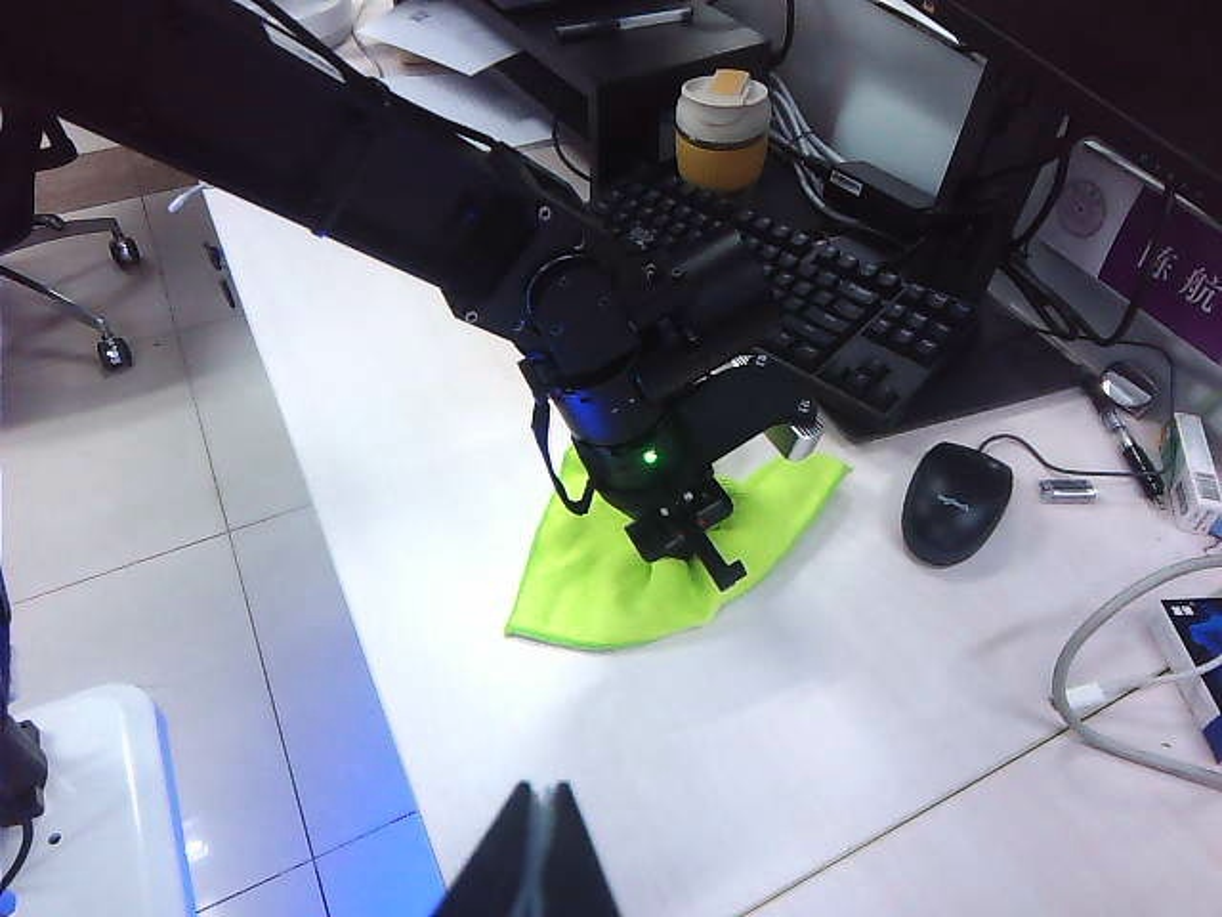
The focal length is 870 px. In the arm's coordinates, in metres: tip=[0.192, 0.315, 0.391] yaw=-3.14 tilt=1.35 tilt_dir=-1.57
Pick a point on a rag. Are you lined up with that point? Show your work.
Rag: at (611, 595)
Going straight down, the gripper lands: below the image
Offset right in the image ~ 0.006 m
Offset up in the image ~ 0.284 m
Image right, in the arm's axes = (cos(yaw), sin(yaw)) = (cos(-3.14), sin(-3.14)) = (-1.000, -0.002)
Image up, in the arm's axes = (-sin(yaw), cos(yaw)) = (0.002, -1.000)
Move = offset right * image right + offset up * image up = 0.006 * (-1.000, -0.002) + 0.284 * (0.002, -1.000) = (-0.005, -0.284) m
New position = tip + move = (0.192, 0.315) + (-0.005, -0.284) = (0.187, 0.031) m
Length of the move = sqrt((-0.005)**2 + (-0.284)**2) = 0.284 m
Lined up (within 0.02 m)? 0.284 >= 0.02, so no
